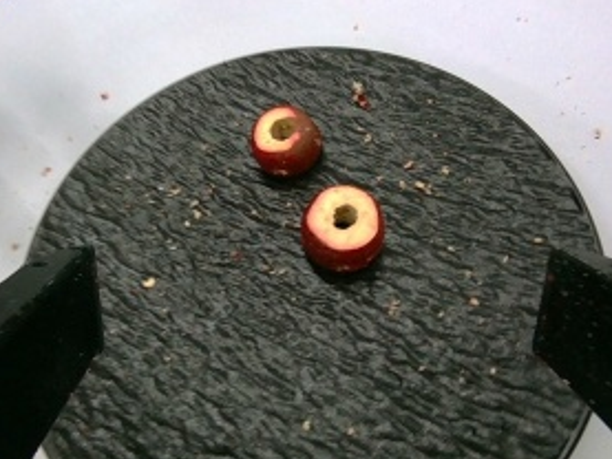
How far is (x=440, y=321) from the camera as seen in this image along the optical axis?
0.169 m

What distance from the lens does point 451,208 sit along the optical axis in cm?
18.9

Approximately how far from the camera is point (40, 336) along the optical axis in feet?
0.227

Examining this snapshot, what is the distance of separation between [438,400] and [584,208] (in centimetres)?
8.3

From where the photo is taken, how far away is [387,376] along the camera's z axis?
0.528 ft

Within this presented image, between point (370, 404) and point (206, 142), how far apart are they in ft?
0.432

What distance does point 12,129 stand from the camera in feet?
0.837

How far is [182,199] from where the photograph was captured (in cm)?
20.5

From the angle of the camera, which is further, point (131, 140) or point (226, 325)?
point (131, 140)

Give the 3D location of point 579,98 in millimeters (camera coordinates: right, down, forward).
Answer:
(124, -60, 224)

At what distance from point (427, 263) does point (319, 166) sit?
0.203 feet

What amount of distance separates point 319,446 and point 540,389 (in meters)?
0.068

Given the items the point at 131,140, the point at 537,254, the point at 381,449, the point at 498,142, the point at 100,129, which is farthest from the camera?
the point at 100,129

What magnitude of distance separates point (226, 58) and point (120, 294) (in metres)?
0.148

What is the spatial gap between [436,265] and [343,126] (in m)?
0.075

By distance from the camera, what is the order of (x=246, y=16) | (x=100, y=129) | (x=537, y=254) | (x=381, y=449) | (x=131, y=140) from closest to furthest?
(x=381, y=449)
(x=537, y=254)
(x=131, y=140)
(x=100, y=129)
(x=246, y=16)

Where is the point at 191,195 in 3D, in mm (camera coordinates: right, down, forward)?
(-50, -15, 206)

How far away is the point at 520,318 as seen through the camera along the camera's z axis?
162mm

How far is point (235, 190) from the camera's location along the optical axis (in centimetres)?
20.6

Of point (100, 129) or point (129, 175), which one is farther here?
point (100, 129)

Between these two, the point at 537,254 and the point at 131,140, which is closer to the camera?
the point at 537,254

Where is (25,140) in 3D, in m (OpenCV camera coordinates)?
(-0.153, -0.049, 0.250)

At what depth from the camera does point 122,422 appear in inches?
6.16
